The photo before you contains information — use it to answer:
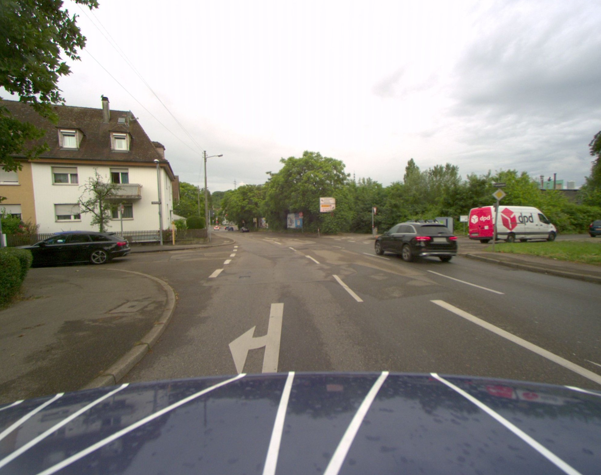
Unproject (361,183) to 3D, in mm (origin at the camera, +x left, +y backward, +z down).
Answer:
(-11806, -54191, -10520)

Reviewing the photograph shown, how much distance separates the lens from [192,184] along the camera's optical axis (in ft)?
251

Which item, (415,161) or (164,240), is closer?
(164,240)

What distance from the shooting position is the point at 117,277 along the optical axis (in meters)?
8.90

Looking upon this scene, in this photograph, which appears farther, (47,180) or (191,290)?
(47,180)

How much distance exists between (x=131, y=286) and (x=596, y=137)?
19.1 meters

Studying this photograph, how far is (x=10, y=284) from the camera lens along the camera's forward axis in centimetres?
506

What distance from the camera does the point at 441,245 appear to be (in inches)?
382

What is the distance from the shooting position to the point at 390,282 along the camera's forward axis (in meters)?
8.16

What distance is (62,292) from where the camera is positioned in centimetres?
687

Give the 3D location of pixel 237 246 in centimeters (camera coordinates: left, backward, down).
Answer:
(524, -2276, 71)

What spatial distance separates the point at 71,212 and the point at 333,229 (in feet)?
83.1

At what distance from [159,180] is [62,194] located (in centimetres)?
701

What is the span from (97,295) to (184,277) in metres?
3.03

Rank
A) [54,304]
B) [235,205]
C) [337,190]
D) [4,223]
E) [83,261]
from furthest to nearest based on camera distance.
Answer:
[235,205], [337,190], [4,223], [83,261], [54,304]

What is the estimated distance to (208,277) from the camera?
30.6 feet

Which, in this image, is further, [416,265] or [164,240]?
[164,240]

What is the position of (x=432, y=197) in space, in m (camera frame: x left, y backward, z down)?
(-18.85, -40.26, -5.74)

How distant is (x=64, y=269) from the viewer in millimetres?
11535

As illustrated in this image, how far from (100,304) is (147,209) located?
19610mm

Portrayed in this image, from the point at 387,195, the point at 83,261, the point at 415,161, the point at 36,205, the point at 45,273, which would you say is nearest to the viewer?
the point at 45,273

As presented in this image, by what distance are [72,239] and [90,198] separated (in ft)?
39.7

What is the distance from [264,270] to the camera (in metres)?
10.5
